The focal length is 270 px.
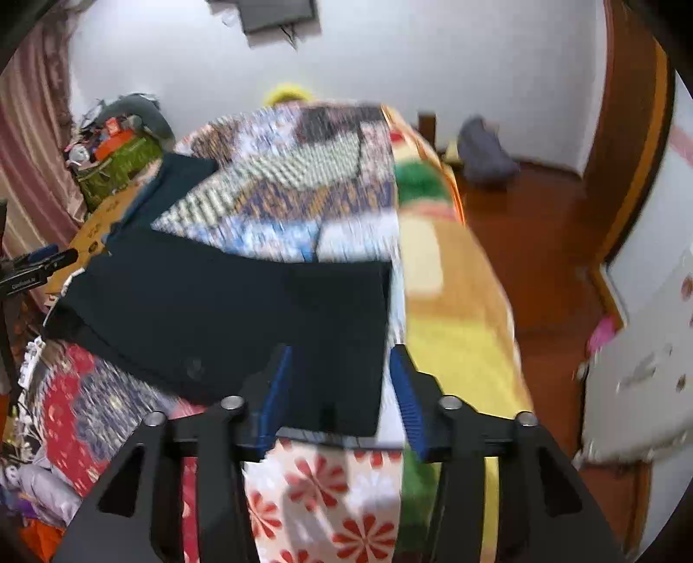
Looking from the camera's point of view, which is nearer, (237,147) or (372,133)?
(372,133)

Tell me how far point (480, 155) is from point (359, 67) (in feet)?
2.717

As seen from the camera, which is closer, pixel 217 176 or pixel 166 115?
pixel 217 176

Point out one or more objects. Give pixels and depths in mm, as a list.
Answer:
- pants [225,312]: 240 mm
- quilt [302,186]: 498 mm
- teal garment [173,190]: 557 mm
- grey bag [485,156]: 1162 mm

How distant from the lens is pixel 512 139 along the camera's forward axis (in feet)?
4.313

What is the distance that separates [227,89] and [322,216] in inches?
58.23

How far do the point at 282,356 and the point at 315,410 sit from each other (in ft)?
0.292

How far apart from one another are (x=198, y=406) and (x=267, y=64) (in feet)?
5.403

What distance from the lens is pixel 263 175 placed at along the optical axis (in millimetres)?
490

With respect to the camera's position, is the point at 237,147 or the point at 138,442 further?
the point at 237,147

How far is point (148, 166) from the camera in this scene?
3.200 ft

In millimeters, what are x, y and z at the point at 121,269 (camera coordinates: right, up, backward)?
(-312, 26, -290)

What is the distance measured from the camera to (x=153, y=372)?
0.607 feet

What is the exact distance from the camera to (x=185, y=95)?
1.159m

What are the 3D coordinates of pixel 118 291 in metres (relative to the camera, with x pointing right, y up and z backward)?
(-0.281, -0.005, -0.257)

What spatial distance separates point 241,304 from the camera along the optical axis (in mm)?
249

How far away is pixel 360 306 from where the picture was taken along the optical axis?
0.748 feet

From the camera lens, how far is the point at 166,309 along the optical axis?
239mm
